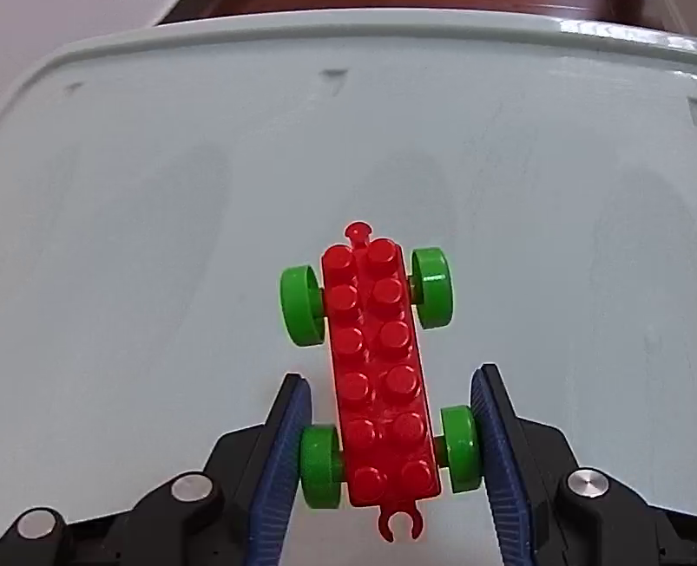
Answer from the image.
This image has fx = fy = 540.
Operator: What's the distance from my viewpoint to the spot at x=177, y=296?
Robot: Around 245 mm.
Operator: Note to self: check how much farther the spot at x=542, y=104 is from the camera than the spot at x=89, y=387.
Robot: by 43 mm
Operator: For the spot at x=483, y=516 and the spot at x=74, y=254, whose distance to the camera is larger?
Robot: It's the spot at x=74, y=254.
